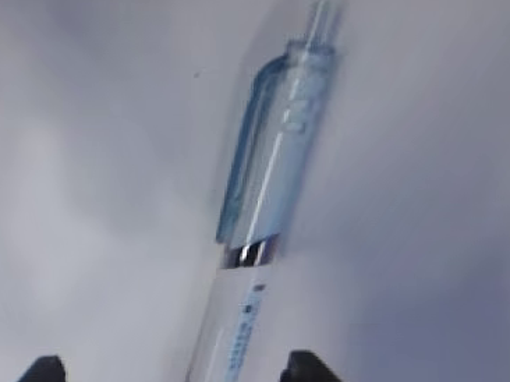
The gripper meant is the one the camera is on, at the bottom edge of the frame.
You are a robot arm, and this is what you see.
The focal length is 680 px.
Operator: Check whether the pale blue pen @ (244, 299) sits less than 8 centimeters away from the jaw tips. Answer in JSON.
Robot: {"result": true}
